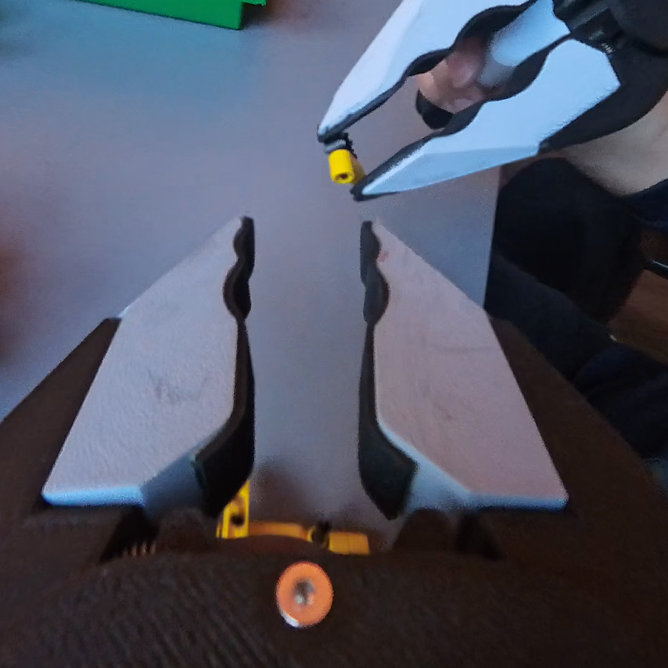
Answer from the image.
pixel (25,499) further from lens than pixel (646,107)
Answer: no
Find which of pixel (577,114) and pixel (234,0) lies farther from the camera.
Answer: The farther one is pixel (234,0).
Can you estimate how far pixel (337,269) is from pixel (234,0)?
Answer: It's about 9.5 inches.
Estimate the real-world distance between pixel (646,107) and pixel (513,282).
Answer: It's about 9.8 inches.
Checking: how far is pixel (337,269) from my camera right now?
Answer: Pixel (337,269) sits about 10.2 inches away.
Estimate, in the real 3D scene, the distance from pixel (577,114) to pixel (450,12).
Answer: roughly 2.2 inches
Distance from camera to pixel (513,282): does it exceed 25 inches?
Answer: no
